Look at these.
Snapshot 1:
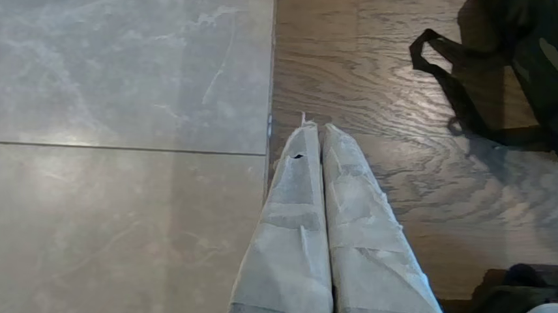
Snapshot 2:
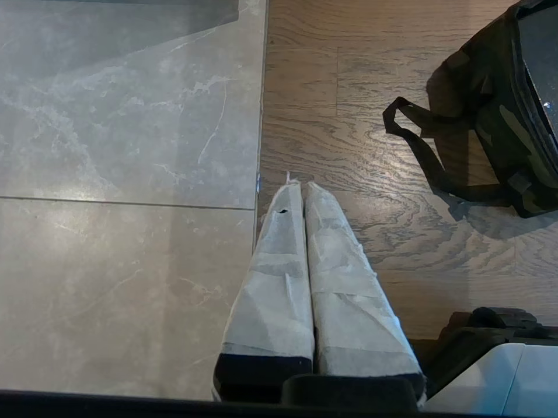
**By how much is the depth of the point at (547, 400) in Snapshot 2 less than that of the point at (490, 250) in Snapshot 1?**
24.4 centimeters.

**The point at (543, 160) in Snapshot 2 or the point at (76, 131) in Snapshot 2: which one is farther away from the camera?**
The point at (76, 131) in Snapshot 2.

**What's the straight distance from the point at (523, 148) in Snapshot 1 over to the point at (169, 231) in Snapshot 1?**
Approx. 52.9 centimeters.

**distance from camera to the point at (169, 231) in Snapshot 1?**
Approx. 59.9 centimeters.

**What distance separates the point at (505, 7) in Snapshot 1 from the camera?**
Approx. 57.3 centimeters.

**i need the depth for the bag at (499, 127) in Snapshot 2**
Approx. 54.7 centimeters.

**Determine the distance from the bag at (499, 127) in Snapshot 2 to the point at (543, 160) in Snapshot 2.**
Approx. 9.1 centimeters.

